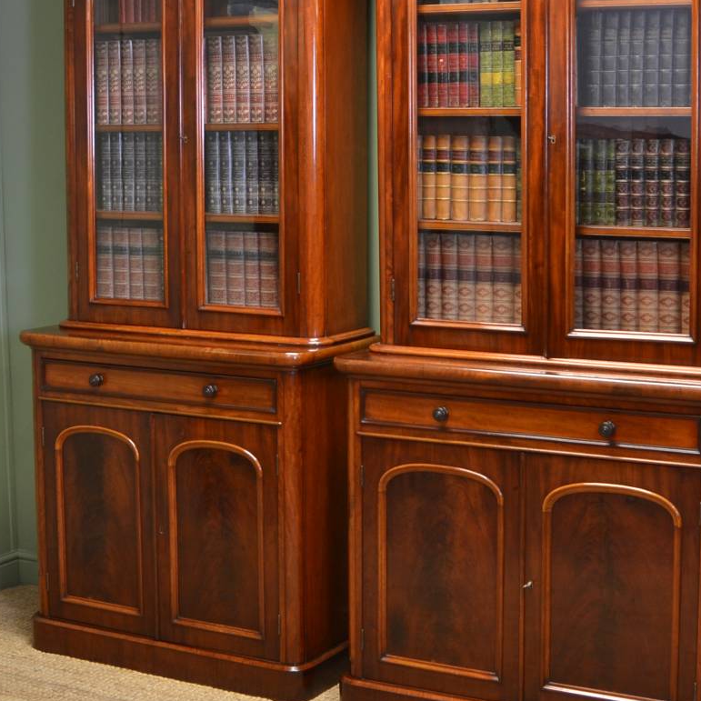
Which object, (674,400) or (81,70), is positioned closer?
(674,400)

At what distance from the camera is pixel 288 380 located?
3.56m

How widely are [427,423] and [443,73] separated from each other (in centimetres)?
90

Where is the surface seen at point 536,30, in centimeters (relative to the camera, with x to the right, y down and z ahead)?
(45, -78, 317)

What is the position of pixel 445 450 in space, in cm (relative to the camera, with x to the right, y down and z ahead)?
(24, 26, 338)

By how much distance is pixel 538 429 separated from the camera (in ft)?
10.7

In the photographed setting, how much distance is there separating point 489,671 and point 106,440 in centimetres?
131

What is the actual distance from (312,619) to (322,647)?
0.11 m

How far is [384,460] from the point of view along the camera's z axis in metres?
3.47

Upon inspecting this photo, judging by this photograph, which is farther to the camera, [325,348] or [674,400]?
[325,348]

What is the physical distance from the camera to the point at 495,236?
11.0 ft

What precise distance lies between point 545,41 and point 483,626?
148 cm

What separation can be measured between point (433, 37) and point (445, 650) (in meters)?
1.58

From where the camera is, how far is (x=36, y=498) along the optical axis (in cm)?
411

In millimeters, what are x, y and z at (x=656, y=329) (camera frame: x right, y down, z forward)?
(738, -50, 3158)

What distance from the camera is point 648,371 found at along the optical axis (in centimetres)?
313

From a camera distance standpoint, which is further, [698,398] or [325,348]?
[325,348]

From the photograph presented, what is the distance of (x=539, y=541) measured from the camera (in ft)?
10.8

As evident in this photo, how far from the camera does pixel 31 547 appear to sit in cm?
473

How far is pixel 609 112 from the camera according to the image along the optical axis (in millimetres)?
3148

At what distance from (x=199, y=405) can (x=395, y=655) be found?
873 mm
